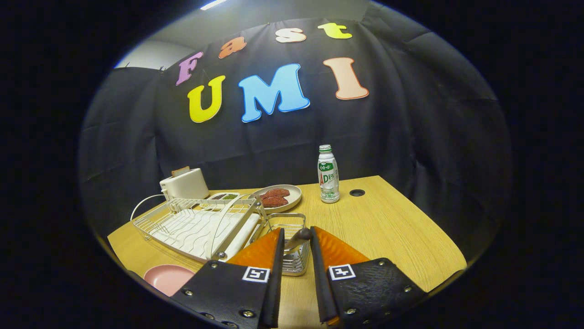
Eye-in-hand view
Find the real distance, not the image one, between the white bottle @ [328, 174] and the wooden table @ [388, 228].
approx. 24.0 centimeters
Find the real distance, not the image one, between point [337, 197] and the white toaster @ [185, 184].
approx. 60.6 centimeters
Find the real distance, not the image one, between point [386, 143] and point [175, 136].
approx. 125.2 centimeters
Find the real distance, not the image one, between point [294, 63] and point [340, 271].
approx. 85.3 centimeters
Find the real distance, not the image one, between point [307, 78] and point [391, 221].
approx. 72.7 centimeters
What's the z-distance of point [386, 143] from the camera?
approx. 60.7 centimeters
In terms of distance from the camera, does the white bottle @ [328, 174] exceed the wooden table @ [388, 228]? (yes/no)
yes
